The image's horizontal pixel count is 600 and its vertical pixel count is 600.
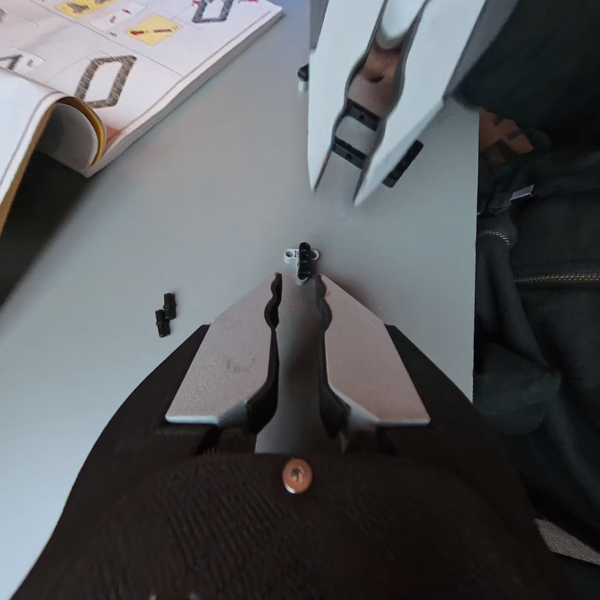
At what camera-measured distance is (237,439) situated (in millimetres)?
59

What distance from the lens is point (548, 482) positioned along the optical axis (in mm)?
178

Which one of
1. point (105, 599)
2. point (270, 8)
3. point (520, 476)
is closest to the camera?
point (105, 599)

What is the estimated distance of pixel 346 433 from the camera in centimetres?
7.2

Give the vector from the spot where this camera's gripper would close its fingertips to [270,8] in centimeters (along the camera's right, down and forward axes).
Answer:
(-3.0, -28.6, 10.8)

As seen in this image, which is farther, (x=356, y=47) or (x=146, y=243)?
(x=146, y=243)

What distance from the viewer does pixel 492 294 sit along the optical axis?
18.8cm

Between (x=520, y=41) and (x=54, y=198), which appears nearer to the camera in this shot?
(x=54, y=198)

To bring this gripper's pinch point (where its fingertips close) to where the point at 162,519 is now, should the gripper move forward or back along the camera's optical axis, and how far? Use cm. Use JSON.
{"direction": "back", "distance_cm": 10.8}

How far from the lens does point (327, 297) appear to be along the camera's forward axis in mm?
110

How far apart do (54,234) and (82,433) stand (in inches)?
4.79

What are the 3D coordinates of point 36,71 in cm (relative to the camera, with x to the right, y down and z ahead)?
(-19.9, -17.2, 19.0)

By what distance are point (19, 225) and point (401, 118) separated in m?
0.23

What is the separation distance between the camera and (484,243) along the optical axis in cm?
19.8

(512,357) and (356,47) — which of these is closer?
(356,47)

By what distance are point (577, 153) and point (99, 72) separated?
40.8 centimetres

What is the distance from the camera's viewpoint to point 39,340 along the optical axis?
0.453 ft

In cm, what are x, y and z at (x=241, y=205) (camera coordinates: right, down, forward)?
(-4.3, -6.9, 18.4)

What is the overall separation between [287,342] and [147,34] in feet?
0.98

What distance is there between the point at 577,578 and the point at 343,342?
0.24 m

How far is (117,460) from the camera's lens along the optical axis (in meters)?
0.06

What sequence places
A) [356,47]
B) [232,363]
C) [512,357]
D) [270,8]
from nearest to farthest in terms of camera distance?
[232,363] → [356,47] → [512,357] → [270,8]

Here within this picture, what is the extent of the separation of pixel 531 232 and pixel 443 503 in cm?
23.6

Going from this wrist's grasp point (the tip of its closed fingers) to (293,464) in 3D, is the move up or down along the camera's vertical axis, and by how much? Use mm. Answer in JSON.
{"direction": "down", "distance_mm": 49}

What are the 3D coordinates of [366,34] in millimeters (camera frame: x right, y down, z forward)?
(32, -127, 121)

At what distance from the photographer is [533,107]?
0.26 metres

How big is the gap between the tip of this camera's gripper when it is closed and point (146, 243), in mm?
104
